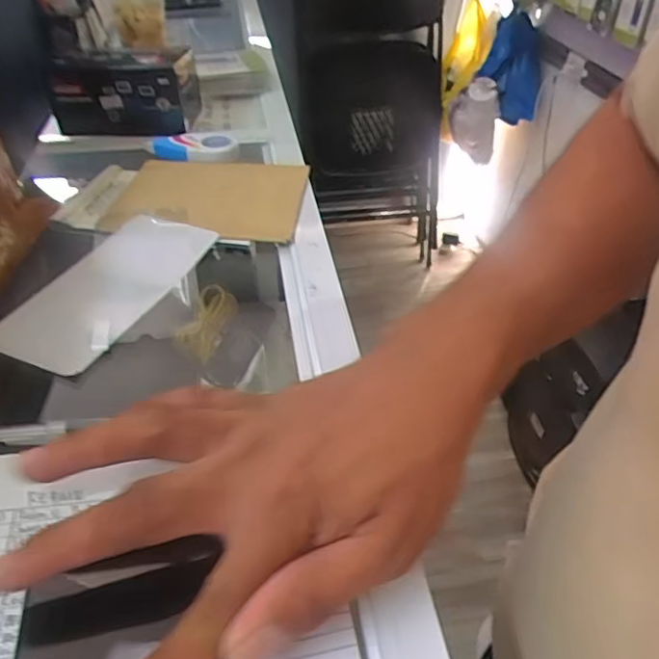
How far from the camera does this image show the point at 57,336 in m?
0.347

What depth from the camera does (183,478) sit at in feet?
0.693

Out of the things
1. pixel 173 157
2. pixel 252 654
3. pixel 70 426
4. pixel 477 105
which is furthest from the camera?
pixel 477 105

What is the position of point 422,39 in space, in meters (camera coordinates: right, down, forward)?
(0.300, -0.933, 1.829)

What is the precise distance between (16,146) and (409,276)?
176.0cm

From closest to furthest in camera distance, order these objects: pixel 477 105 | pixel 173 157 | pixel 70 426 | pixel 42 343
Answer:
pixel 70 426, pixel 42 343, pixel 173 157, pixel 477 105

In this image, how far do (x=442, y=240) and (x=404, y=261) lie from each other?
27.4 centimetres

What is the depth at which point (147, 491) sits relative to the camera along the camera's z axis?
20.7 centimetres

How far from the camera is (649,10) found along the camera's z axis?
3.720 feet

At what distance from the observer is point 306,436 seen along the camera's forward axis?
0.218 m

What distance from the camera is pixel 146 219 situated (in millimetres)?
454

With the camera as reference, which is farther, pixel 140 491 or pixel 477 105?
pixel 477 105

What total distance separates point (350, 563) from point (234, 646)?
0.153 ft

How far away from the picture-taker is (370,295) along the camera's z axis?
207.7cm

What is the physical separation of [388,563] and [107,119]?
0.525 m

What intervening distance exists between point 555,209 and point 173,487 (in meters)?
0.219

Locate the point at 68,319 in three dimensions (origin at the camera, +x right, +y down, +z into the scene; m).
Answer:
(-0.164, -0.006, 0.358)

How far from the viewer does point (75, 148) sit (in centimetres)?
56.4

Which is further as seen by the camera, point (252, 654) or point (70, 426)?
point (70, 426)

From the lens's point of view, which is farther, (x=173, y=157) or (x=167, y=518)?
(x=173, y=157)

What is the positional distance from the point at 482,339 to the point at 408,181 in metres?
1.971

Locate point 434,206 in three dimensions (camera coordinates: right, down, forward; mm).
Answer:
(430, -505, 2335)

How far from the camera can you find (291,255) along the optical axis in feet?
1.398
